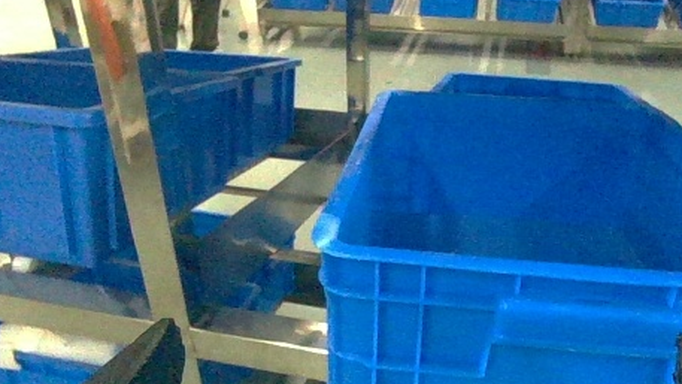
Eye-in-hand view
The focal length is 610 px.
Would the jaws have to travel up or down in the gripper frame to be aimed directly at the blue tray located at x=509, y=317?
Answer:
Down
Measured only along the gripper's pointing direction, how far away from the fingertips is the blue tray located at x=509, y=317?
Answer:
18.5 cm
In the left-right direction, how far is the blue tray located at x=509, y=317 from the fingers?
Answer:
Right: 6.2 cm
